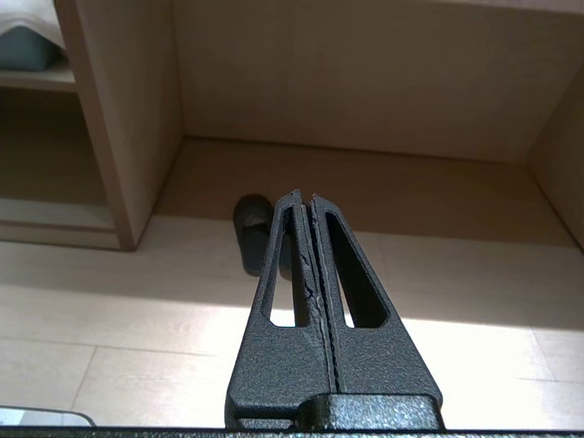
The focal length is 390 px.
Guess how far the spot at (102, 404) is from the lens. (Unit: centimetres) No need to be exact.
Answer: 68 centimetres
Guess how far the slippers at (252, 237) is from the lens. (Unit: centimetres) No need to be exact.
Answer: 96 centimetres
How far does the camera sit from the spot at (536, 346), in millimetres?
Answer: 839 millimetres
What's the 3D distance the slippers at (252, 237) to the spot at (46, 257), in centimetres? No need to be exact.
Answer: 48 centimetres
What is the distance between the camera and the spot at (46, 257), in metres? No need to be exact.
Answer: 0.89 metres
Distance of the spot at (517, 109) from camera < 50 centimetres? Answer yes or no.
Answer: no
